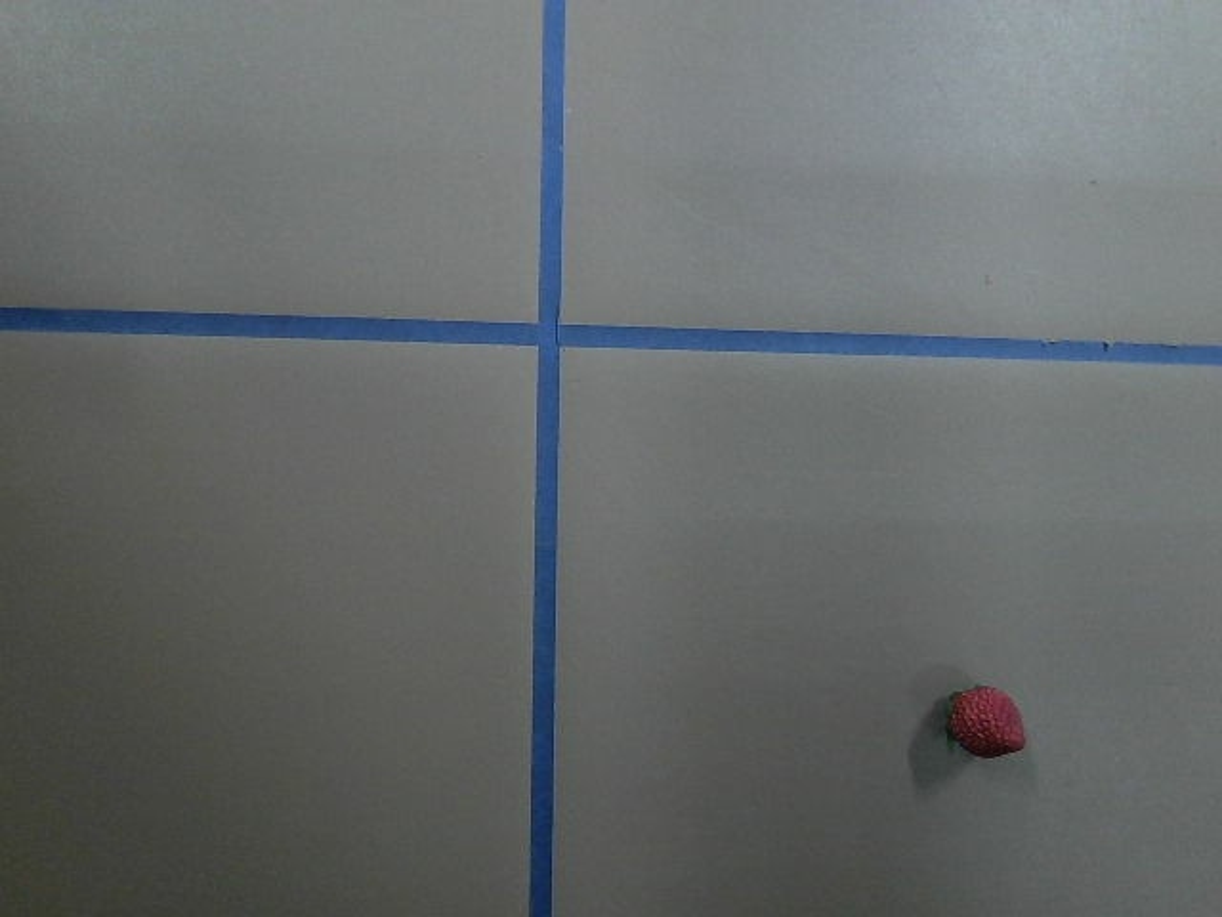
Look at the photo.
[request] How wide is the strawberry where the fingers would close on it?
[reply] Roughly 0.031 metres
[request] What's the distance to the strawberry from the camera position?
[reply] Roughly 0.385 metres
